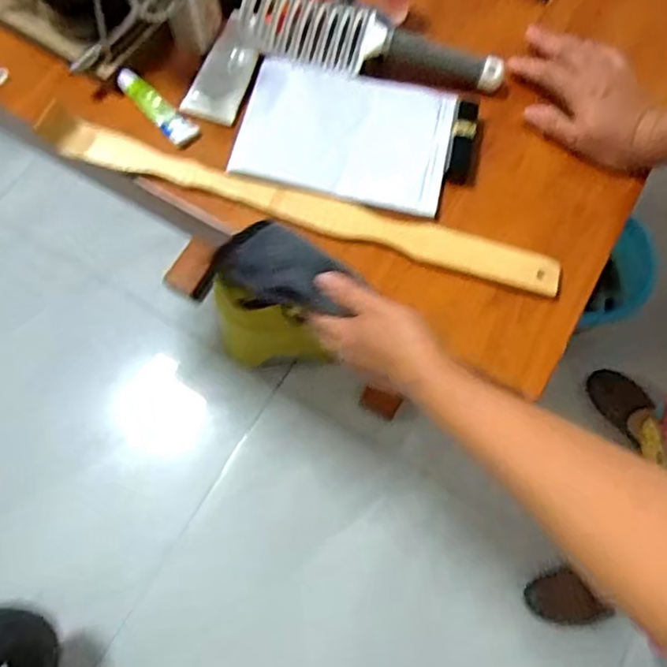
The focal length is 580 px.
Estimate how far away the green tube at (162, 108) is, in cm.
54.4
